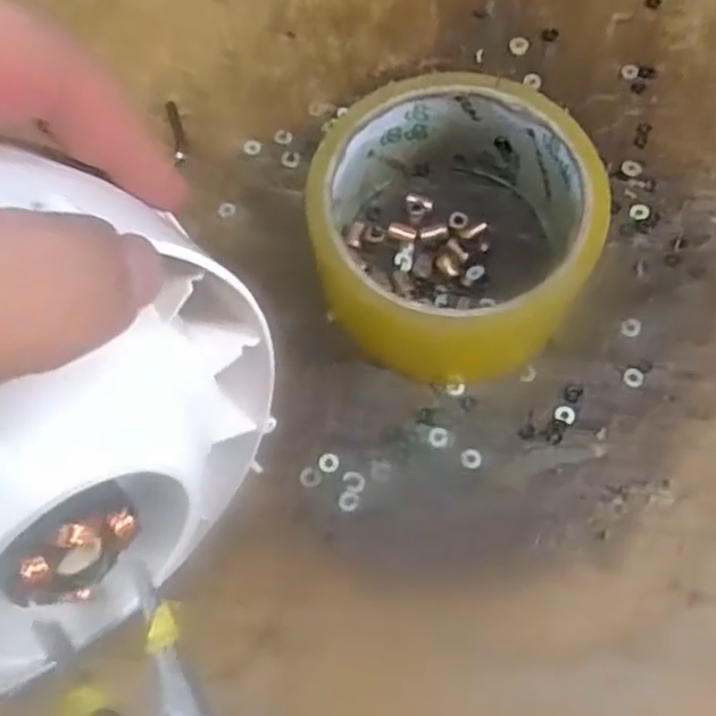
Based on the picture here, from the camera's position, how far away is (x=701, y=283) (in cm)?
26.5

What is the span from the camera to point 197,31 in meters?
0.309

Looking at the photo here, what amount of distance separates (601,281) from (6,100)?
0.199m

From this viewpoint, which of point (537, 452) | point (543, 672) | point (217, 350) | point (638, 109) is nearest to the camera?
point (217, 350)

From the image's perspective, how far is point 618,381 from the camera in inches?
9.94

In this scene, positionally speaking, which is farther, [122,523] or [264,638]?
[264,638]

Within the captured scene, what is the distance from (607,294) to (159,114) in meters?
0.180

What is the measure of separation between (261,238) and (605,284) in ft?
0.403

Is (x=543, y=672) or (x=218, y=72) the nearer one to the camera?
(x=543, y=672)

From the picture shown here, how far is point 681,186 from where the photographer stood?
0.912ft

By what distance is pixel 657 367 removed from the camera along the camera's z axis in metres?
0.254

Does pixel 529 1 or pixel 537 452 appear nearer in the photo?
pixel 537 452

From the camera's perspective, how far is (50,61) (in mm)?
134

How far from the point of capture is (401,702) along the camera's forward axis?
0.217 m

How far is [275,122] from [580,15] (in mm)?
130

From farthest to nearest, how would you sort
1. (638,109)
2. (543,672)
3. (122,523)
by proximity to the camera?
(638,109) > (543,672) > (122,523)

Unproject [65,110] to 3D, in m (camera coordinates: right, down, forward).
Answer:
(-0.054, -0.046, 0.142)

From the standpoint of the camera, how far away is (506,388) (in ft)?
0.829

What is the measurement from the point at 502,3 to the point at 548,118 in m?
0.094

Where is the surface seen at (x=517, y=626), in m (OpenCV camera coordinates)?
(0.047, 0.079, 0.223)

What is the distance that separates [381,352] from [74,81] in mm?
140

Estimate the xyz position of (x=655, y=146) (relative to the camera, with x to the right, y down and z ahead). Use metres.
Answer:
(0.110, -0.079, 0.283)

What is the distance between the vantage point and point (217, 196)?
28.3cm
